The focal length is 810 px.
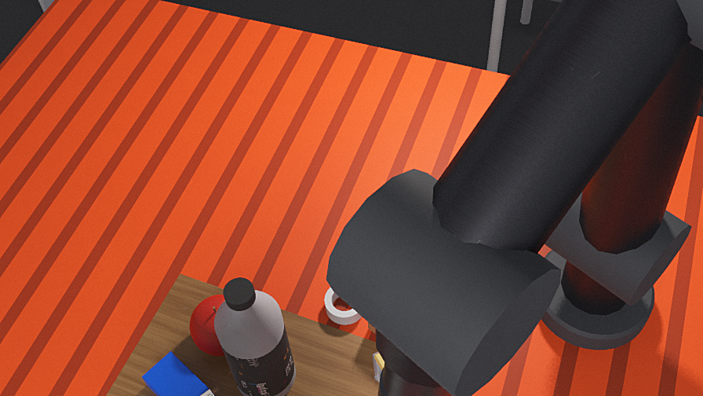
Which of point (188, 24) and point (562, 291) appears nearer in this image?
point (562, 291)

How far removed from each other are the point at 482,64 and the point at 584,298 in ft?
5.101

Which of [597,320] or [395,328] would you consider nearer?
[395,328]

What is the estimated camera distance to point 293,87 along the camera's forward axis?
120.7 centimetres

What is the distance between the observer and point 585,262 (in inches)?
33.04

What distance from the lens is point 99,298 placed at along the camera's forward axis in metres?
1.010

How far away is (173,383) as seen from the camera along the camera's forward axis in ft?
2.990

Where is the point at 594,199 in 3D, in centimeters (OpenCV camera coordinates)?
(22.4, 0.1, 74.8)

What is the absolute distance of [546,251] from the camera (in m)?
1.019

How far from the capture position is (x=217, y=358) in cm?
95.4

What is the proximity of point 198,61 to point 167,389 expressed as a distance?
54.6cm

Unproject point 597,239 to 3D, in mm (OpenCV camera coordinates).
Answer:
(244, 41, 803)

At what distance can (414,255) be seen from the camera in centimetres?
48.8

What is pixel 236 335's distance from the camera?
0.801m

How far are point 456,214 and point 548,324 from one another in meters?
0.503

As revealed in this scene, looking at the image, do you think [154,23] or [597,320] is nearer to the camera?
[597,320]

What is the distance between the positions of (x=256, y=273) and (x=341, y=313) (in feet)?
0.428
